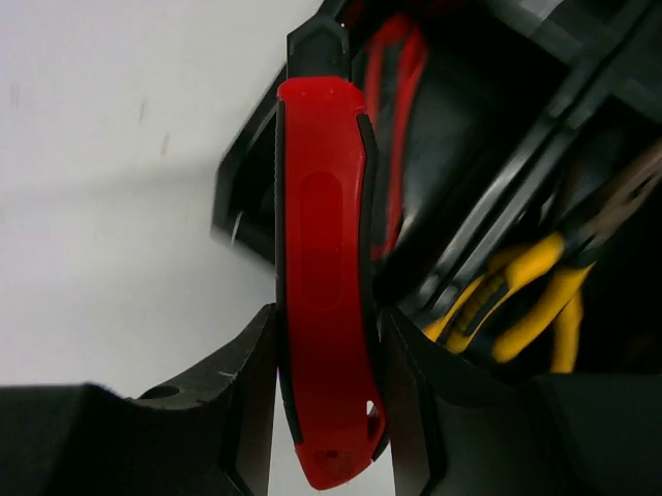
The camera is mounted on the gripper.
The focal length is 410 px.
State how much farther from the camera the surface at [372, 97] is than the surface at [343, 84]. -> 137 millimeters.
Which is more close to camera, the surface at [533, 298] or the surface at [419, 364]? -> The surface at [419, 364].
Please tell me the depth of the surface at [109, 128] as seen from the camera. -> 280 millimeters.
